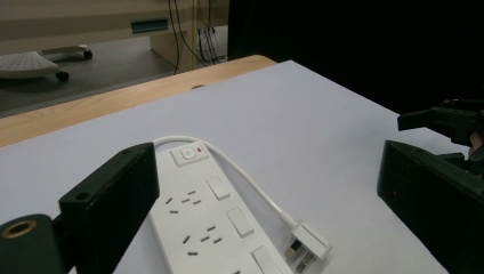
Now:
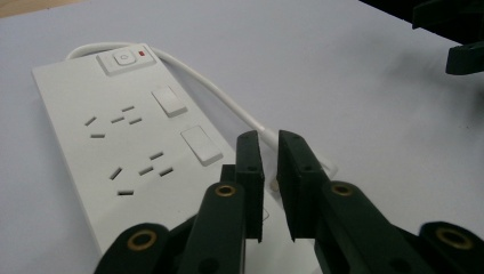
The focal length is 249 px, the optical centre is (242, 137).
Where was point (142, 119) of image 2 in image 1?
[201, 200]
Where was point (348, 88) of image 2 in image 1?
[348, 176]
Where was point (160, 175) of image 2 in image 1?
[214, 242]
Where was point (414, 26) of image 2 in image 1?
[400, 129]
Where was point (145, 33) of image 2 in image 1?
[197, 127]
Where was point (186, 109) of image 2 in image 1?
[229, 194]
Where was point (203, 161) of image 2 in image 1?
[241, 234]
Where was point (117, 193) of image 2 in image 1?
[187, 253]
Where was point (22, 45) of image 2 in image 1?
[117, 136]
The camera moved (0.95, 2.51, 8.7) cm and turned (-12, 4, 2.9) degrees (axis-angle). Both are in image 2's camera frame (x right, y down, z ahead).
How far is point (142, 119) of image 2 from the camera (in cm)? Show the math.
Match in image 1: (201, 200)
Lens distortion: small
Corrected for the turn = (201, 200) rotated by (12, -4, -2.9) degrees = (186, 149)
Shift in x = 186 - 142 = 44 px
Pixels from centre = 186 - 242 = -56 px
Depth = (focal length × move right - pixels from centre × move ahead) / shift = (249 × 0.95 - (-56) × 8.7) / 44 = (236.55 - (-487.2)) / 44 = 723.75 / 44 = 16.4 cm
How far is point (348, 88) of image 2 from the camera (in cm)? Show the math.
Match in image 1: (348, 176)
Lens distortion: small
Corrected for the turn = (348, 176) rotated by (12, -4, -2.9) degrees = (328, 118)
Shift in y = 118 - 88 = 30 px
Pixels from centre = 118 - 137 = -19 px
Depth = (focal length × move down - pixels from centre × move ahead) / shift = (249 × 2.51 - (-19) × 8.7) / 30 = (624.99 - (-165.3)) / 30 = 790.29 / 30 = 26.3 cm
